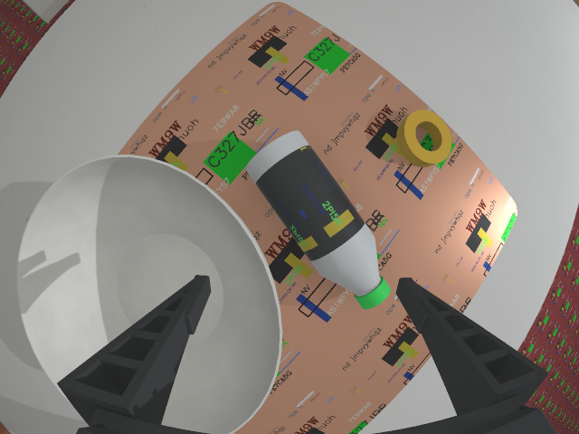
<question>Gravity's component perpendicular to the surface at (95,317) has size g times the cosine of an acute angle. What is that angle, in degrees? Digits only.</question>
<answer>47</answer>
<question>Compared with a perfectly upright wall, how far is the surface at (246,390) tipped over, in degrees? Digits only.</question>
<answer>17</answer>
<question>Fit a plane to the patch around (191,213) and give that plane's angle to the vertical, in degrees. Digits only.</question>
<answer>42</answer>
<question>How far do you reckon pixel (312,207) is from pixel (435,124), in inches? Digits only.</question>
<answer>6.5</answer>
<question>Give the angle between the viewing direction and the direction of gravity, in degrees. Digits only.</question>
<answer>4</answer>
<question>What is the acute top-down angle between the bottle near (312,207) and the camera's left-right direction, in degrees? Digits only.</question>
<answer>55</answer>
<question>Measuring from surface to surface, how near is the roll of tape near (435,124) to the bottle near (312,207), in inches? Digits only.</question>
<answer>3.3</answer>
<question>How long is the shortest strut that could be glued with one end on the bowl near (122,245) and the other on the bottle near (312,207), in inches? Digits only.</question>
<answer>1.3</answer>
